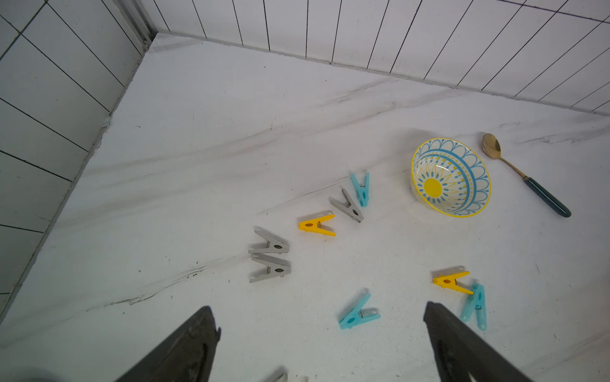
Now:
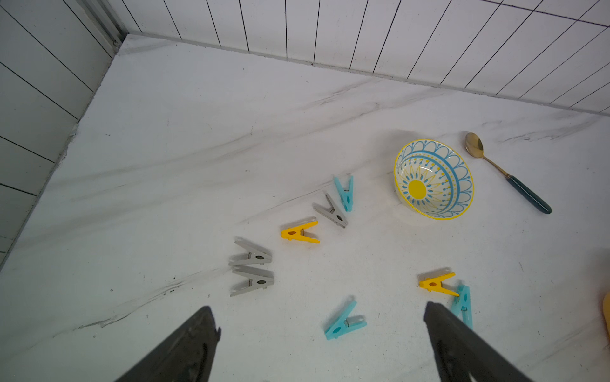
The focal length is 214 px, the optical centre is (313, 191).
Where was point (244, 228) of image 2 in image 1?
[263, 218]
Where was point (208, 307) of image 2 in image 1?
on the gripper
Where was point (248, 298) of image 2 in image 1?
[266, 285]
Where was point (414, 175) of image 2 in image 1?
[429, 173]
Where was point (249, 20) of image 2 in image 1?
[271, 20]
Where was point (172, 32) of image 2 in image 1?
[198, 31]
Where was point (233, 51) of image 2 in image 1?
[255, 49]
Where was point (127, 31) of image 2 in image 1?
[156, 30]
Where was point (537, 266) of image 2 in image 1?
[554, 269]
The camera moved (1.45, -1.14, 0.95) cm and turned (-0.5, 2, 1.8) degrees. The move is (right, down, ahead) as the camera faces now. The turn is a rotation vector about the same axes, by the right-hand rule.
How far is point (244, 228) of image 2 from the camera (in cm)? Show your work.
In image 1: (263, 218)
Lens distortion: small
Without the rotation = (263, 218) rotated by (0.5, -2, -1.8) degrees = (256, 218)
Disparity in x = 256 - 244 = 12 px
Pixels from centre = 256 - 313 = -57 px
Depth = (focal length · move right - pixels from centre · move ahead) / disparity = (214 · 1.45 - (-57) · 0.95) / 12 = (310.3 - (-54.15)) / 12 = 364.45 / 12 = 30.4 cm
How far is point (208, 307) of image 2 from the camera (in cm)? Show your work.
In image 1: it moves with the camera, so can't triangulate
Depth ≈ 9.3 cm
